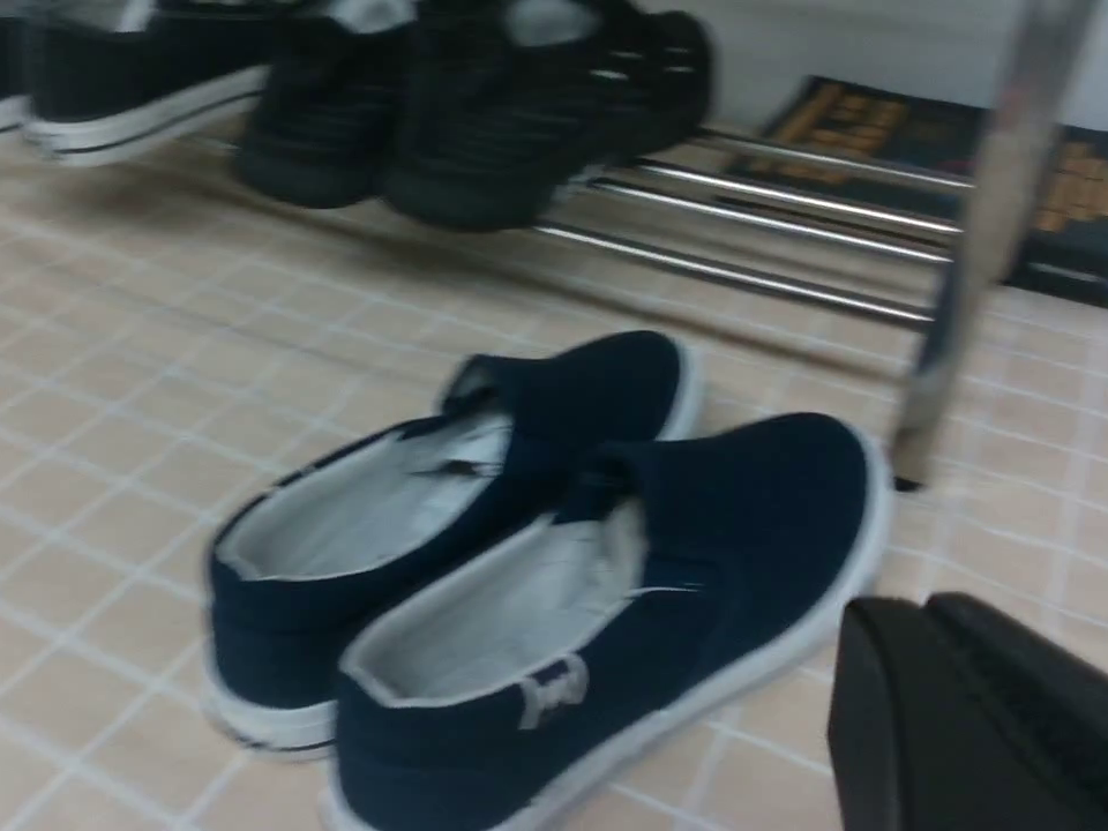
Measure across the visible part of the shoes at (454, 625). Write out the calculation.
Physical size ≈ 24.7 cm
Opposite edges: (261, 751), (781, 414)
Size in the image = √((781 − 261)² + (751 − 414)²) = 620 px
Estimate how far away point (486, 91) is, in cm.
49.4
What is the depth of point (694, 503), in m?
0.364
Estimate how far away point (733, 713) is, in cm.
37.9
